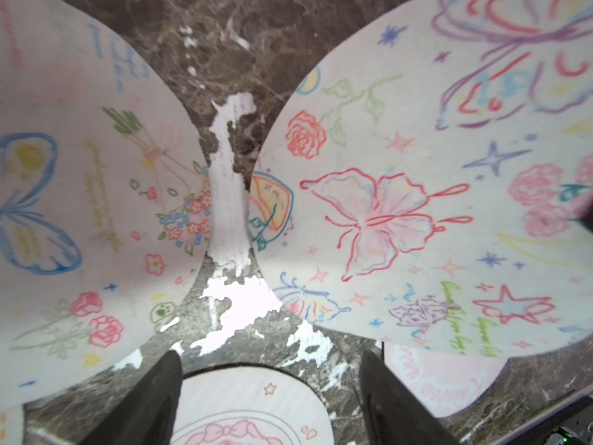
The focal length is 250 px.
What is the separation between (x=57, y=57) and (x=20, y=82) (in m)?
0.018

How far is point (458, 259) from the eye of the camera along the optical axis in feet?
0.327

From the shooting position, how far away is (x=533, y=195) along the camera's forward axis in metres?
0.085

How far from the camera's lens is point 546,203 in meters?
0.084

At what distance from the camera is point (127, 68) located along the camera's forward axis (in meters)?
0.106

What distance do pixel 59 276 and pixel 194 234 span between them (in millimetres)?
64

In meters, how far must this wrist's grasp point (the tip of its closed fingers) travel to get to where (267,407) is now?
0.098

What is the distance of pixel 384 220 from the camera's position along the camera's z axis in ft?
0.347

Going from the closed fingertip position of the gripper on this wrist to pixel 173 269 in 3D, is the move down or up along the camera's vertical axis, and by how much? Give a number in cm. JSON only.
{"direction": "up", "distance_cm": 2.6}

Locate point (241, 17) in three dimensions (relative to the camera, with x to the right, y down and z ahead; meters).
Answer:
(-0.029, -0.099, 0.126)

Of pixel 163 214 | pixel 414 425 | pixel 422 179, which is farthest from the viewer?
pixel 163 214

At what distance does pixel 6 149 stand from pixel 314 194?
0.131 metres

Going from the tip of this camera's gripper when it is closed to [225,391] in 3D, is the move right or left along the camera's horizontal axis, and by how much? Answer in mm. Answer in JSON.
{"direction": "left", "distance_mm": 35}

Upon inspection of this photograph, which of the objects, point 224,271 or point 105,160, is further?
point 224,271

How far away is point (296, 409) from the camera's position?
177 mm

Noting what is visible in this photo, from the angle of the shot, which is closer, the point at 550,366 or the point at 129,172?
the point at 129,172

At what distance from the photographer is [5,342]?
10.0 cm

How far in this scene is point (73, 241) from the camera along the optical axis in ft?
0.349

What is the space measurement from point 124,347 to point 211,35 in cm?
15.7

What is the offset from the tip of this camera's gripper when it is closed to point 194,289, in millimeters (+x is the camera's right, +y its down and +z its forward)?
(-48, -15, 42)

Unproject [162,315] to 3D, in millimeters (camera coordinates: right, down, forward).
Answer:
(-73, 47, 129)

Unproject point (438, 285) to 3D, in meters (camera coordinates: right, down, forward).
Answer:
(0.055, 0.023, 0.105)

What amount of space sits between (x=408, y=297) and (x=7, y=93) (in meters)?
0.185

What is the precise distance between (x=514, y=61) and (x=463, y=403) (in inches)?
11.61

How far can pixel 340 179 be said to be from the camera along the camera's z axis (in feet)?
0.352

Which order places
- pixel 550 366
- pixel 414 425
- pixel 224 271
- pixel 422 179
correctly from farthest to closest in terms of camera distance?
pixel 550 366
pixel 224 271
pixel 422 179
pixel 414 425

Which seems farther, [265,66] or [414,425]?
[265,66]
